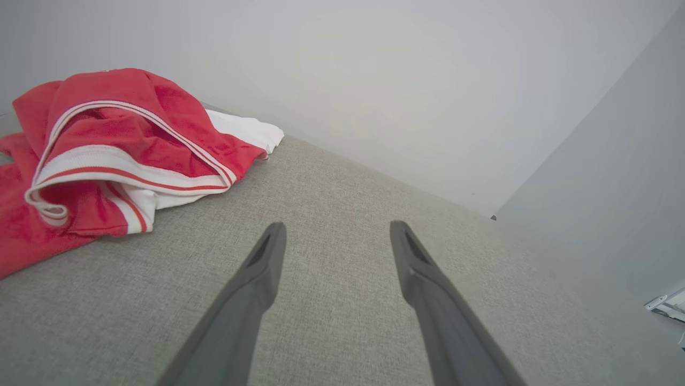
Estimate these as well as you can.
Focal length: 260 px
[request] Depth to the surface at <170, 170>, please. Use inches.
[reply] ~8.5 inches
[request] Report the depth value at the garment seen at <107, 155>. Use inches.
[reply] ~6.2 inches
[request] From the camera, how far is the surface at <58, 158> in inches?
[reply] ~5.6 inches
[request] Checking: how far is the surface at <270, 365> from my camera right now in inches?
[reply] ~6.4 inches
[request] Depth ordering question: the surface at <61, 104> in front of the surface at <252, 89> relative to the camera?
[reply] yes
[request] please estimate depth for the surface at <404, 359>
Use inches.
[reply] ~7.6 inches
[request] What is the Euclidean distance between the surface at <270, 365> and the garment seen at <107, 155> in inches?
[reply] ~6.6 inches
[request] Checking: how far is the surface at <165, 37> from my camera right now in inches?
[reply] ~20.9 inches
